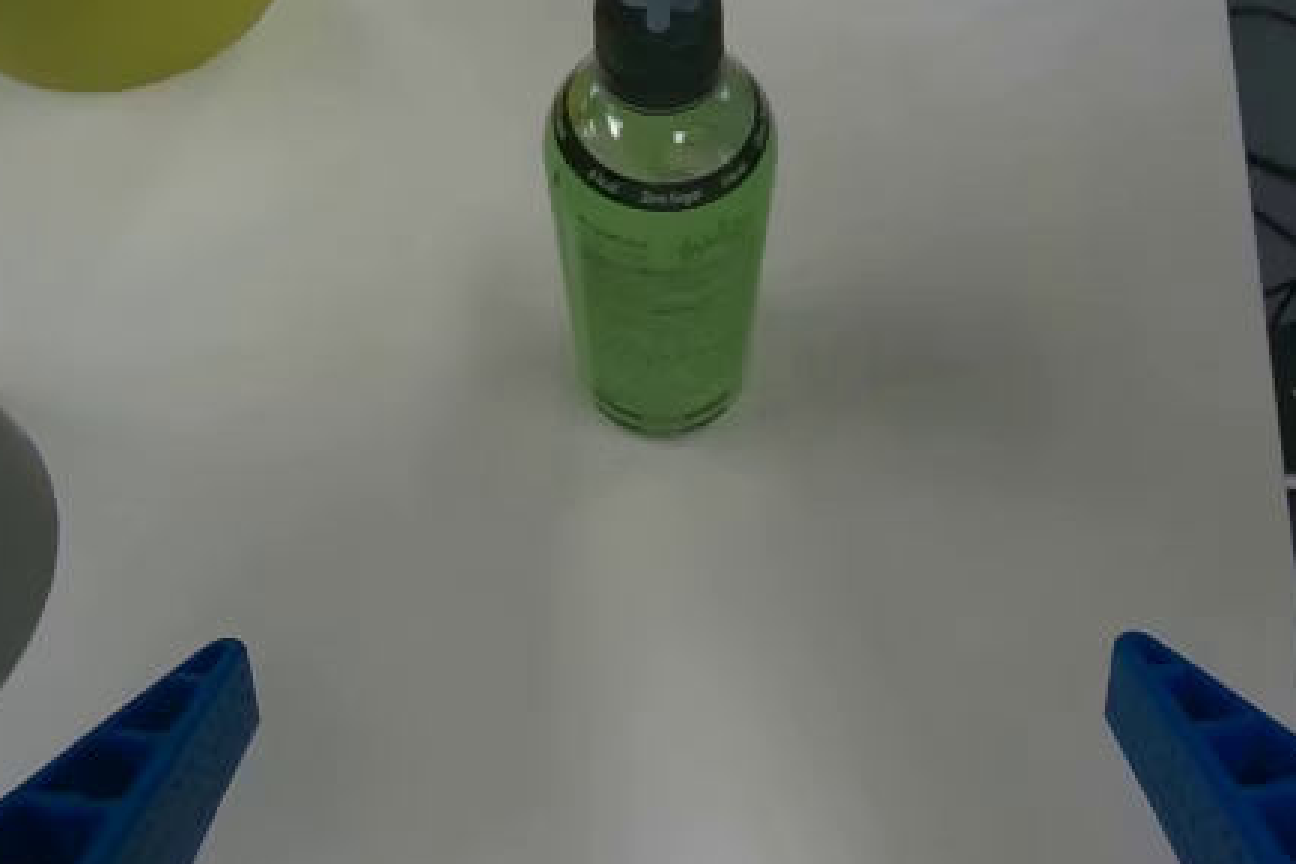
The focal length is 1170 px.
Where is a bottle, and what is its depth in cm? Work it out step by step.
Position in the image: (662, 174)
Endpoints: (552, 195), (770, 195)
Span in the image = 770 - 552 = 218 px
Actual span ≈ 5.8 cm
Depth = focal length * actual span / span in the image = 1170 * 5.8 / 218 = 31.1 cm
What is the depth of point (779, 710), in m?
0.395
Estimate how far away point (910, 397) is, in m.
0.447
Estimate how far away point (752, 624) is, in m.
0.408
